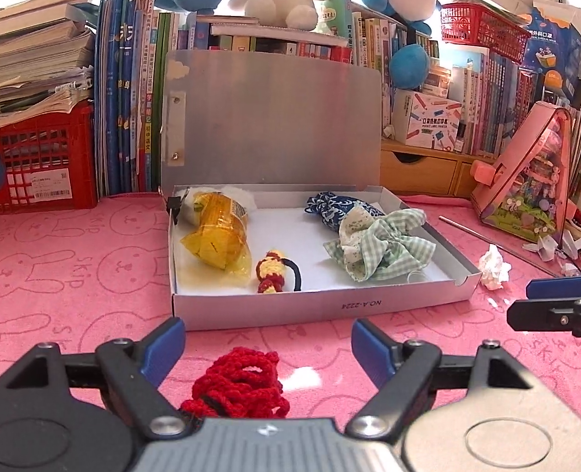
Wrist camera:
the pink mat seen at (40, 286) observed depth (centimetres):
25.1
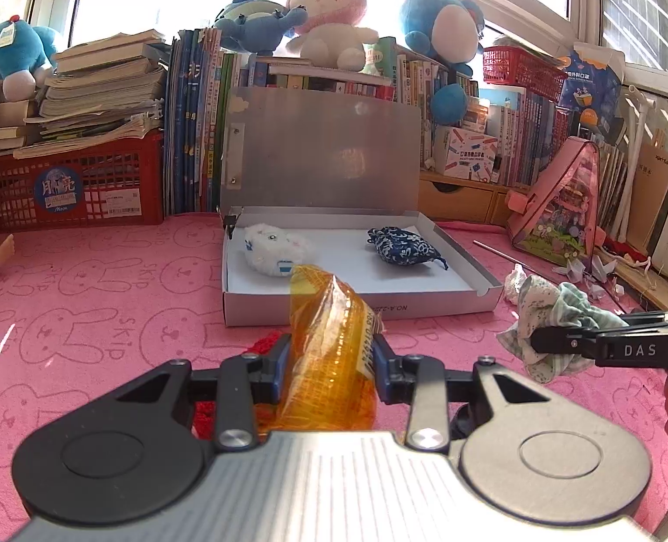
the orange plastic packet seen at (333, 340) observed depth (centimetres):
12.8
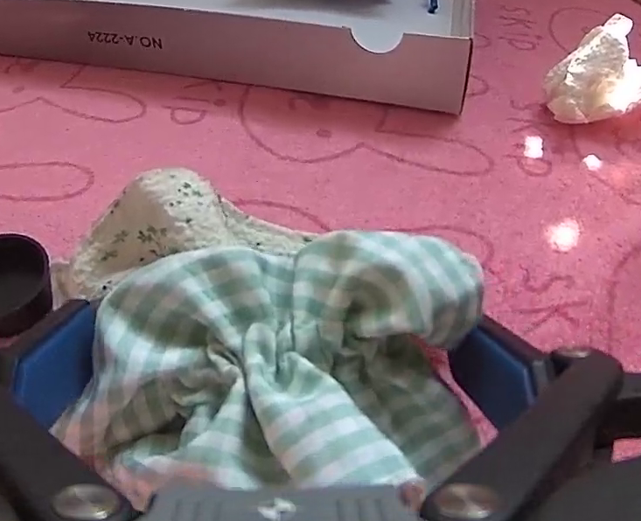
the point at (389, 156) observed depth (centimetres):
23.9
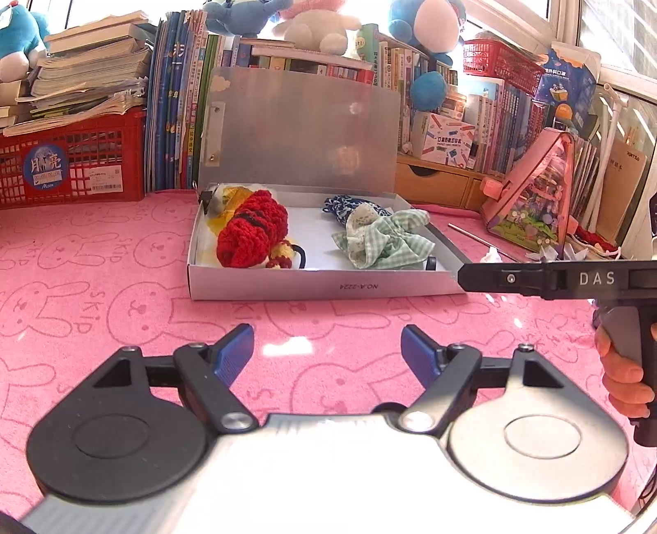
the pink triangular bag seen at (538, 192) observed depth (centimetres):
47.1
